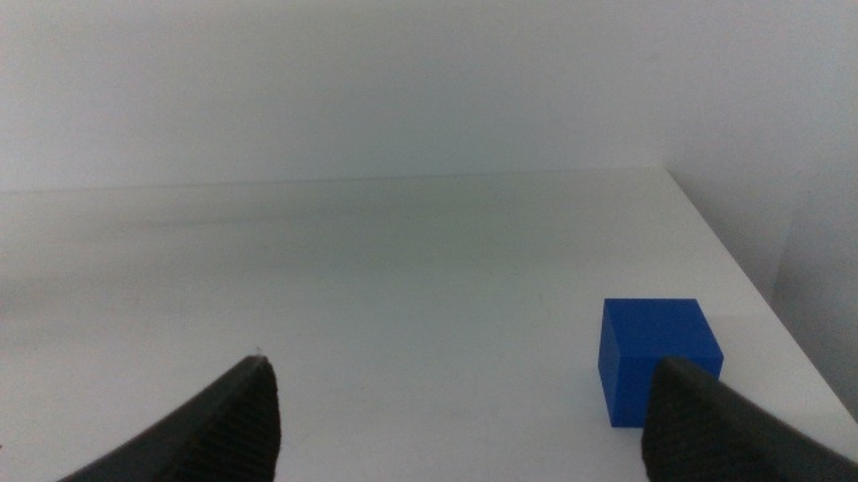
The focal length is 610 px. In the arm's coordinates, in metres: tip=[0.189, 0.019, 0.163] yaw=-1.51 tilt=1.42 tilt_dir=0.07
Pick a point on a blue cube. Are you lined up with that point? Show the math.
Blue cube: at (653, 328)
Spot straight below the gripper: below the image
Offset right in the image ≈ 0.109 m
Offset up in the image ≈ 0.177 m
Image right, in the arm's axes = (cos(yaw), sin(yaw)) = (cos(-1.51), sin(-1.51)) = (0.061, -0.998)
Image up, in the arm's axes = (-sin(yaw), cos(yaw)) = (0.998, 0.061)
Move = offset right × image right + offset up × image up = 0.109 × (0.061, -0.998) + 0.177 × (0.998, 0.061) = (0.183, -0.098) m
New position = tip + move = (0.189, 0.019) + (0.183, -0.098) = (0.372, -0.079) m
Length of the move = √(0.183² + (-0.098)²) = 0.208 m
Lined up (within 0.02 m)? 0.208 ≥ 0.02, so no
